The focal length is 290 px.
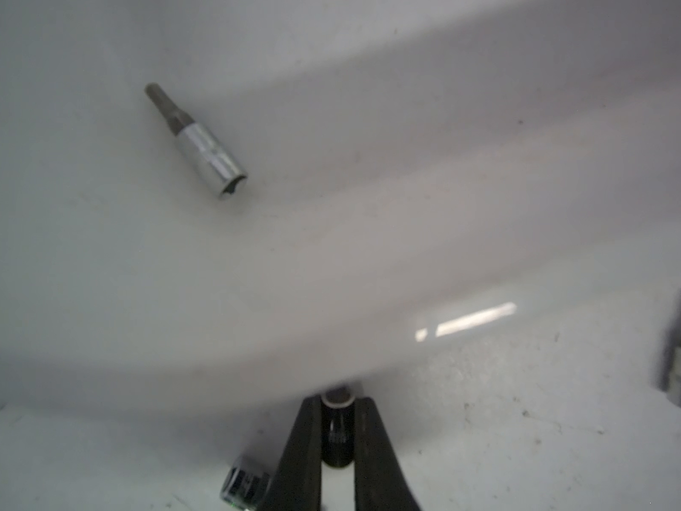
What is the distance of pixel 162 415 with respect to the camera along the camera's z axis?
0.10 meters

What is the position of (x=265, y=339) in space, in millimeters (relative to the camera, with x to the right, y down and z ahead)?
(-25, 26, 95)

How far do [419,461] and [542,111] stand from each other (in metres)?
0.11

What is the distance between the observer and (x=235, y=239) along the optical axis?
0.09 meters

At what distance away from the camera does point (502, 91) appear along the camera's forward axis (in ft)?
0.27

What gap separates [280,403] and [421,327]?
5.4 centimetres

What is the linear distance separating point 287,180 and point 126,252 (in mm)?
55

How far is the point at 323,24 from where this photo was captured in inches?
3.08

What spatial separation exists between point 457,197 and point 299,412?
0.08m

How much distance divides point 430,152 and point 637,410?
0.11 m

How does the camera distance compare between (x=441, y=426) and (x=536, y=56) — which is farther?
(x=441, y=426)

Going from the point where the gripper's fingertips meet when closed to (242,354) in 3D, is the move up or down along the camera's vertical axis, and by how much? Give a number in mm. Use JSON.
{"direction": "up", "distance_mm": 18}

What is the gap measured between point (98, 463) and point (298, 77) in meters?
0.14

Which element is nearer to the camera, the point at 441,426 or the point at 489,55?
the point at 489,55

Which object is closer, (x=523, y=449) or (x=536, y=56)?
(x=536, y=56)

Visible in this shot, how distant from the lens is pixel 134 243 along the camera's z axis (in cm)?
8.9

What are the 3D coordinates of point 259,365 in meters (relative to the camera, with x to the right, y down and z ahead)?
(-0.027, 0.034, 0.096)

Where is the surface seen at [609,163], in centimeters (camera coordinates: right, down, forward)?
(8.3, -2.7, 8.7)

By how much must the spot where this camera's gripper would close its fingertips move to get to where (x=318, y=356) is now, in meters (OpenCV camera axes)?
(-0.008, -0.018, 0.000)

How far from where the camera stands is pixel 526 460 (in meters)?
0.10

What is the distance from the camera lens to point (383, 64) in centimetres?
8.0

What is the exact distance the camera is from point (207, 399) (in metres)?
0.10

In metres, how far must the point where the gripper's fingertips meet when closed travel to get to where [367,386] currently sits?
0.01

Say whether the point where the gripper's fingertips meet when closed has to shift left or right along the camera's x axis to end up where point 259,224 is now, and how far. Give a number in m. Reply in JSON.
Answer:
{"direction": "left", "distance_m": 0.026}

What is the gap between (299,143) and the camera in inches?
3.27
